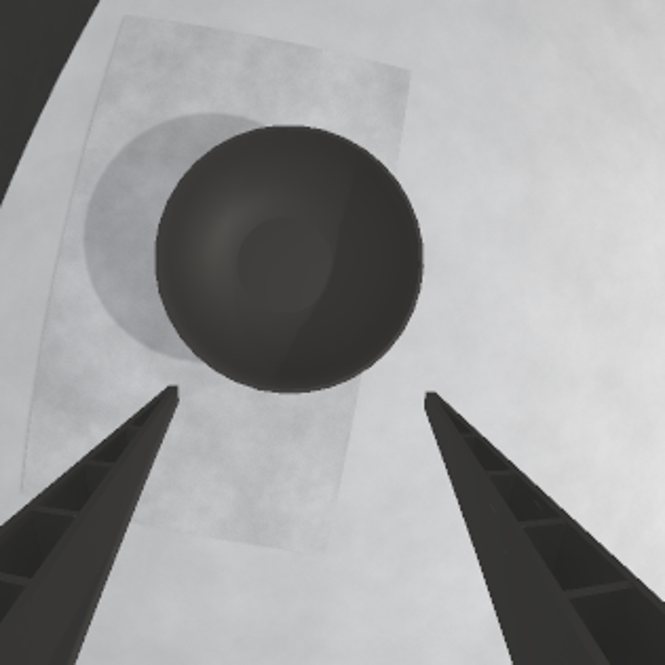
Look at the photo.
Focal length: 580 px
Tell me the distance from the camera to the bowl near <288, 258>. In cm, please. Approximately 44.1 centimeters
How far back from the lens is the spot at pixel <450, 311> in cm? Approximately 46.9 centimeters
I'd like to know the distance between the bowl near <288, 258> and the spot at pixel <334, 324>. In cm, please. Approximately 6.2 centimeters
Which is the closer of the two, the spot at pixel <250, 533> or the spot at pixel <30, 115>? The spot at pixel <250, 533>
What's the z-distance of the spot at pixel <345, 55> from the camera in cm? Approximately 44.9 centimeters
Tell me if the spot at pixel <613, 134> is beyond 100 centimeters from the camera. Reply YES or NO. NO
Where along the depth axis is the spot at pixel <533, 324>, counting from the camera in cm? Approximately 48.1 centimeters
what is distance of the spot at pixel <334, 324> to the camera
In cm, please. Approximately 44.0 centimeters
